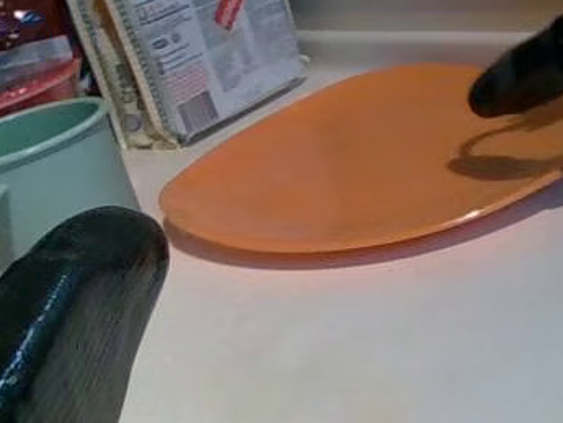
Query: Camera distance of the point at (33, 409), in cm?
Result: 6.4 centimetres
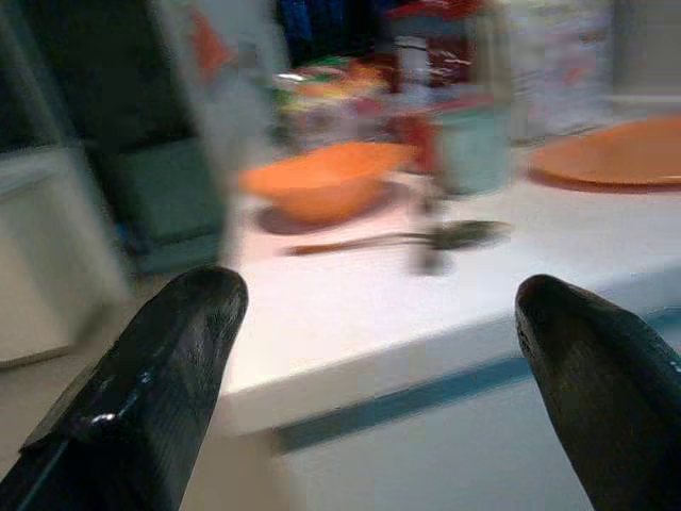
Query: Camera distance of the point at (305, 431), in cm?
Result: 31.1 centimetres
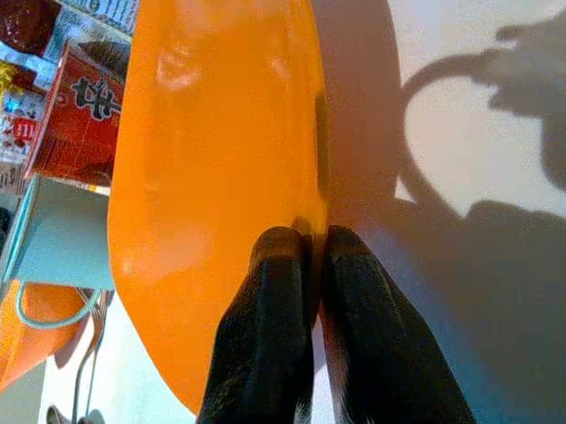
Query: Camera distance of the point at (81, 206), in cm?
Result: 27.4 centimetres
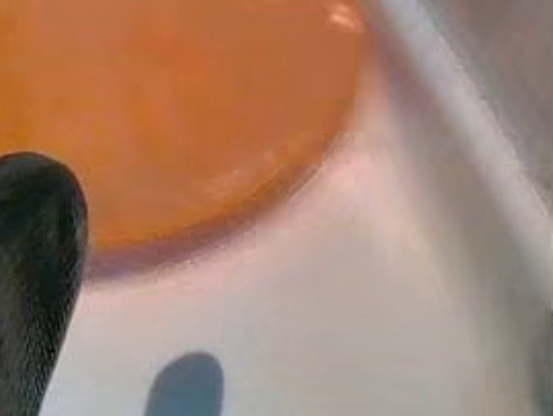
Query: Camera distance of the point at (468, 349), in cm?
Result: 18.3 centimetres
